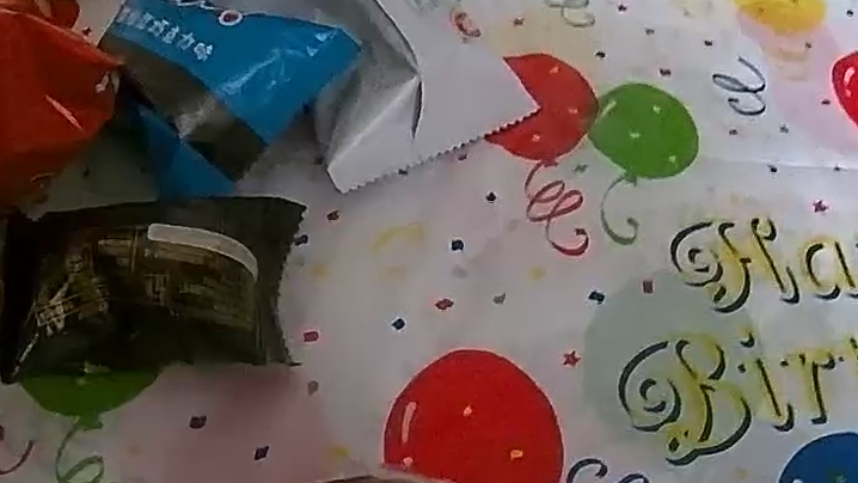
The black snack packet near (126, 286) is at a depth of 0.191 meters.
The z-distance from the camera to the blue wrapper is 0.219 meters.
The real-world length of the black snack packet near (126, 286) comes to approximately 0.065 meters.
